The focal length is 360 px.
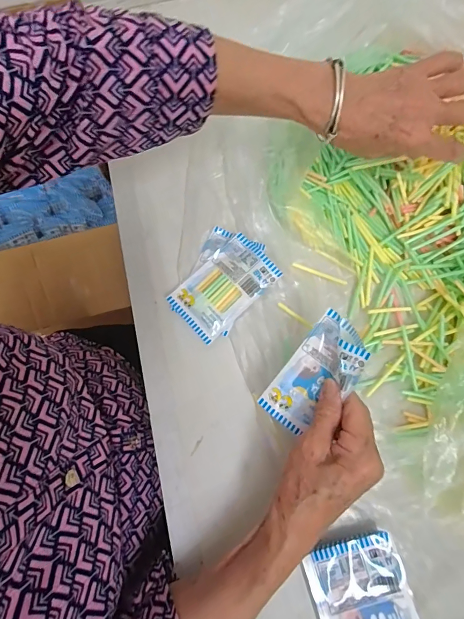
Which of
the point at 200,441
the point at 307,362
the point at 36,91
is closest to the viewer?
the point at 36,91

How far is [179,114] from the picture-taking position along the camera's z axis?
27.5 centimetres

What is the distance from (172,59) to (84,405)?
292mm

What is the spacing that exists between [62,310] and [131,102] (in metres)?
0.378

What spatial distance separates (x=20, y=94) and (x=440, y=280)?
38.2cm

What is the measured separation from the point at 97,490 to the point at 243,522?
131 mm

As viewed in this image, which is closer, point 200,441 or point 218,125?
point 200,441

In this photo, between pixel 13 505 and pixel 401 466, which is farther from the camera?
pixel 401 466

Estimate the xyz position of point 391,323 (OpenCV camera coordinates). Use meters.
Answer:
(0.161, 0.013, 0.376)

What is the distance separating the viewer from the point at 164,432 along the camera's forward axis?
1.159 ft

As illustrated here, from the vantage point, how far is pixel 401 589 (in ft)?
1.007

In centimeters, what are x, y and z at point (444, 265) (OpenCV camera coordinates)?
(21.4, -4.5, 37.2)

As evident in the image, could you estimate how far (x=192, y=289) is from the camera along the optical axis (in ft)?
1.225

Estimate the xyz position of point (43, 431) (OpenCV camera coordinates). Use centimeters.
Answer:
(-13.8, 8.8, 26.7)

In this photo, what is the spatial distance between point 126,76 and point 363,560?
0.416 meters

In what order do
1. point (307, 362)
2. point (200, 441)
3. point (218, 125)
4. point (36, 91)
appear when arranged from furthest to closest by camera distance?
point (218, 125)
point (200, 441)
point (307, 362)
point (36, 91)

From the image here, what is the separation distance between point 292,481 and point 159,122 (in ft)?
0.947

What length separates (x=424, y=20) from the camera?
1.192 ft

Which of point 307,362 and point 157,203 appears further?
point 157,203

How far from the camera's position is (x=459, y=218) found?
36.1cm

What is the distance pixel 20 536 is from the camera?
0.745 feet

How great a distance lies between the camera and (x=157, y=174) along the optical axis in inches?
16.14

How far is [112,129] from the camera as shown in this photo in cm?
26.3
